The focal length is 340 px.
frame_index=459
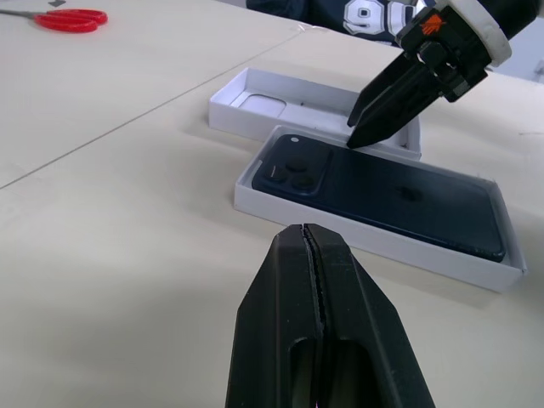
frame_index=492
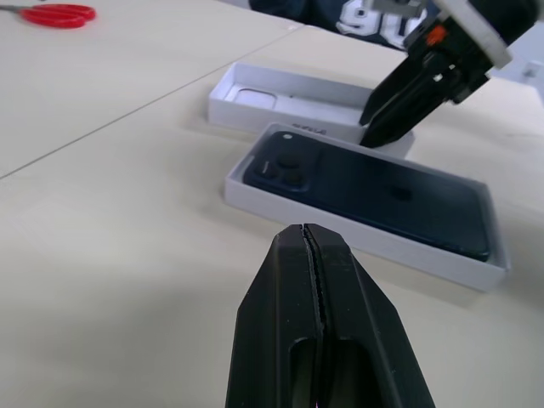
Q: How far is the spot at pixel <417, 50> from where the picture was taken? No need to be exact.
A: It's roughly 24 cm from the lens.
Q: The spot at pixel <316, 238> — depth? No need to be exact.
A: That's 8 cm.
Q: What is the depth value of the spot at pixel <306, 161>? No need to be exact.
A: Roughly 23 cm.
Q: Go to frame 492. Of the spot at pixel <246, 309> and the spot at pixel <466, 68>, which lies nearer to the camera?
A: That would be the spot at pixel <246, 309>.
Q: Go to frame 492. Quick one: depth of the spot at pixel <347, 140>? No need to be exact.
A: 29 cm, roughly.
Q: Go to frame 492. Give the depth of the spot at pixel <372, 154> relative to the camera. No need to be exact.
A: 26 cm, roughly.
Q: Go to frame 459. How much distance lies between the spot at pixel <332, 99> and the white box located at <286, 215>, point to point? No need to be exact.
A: My estimate is 18 cm.
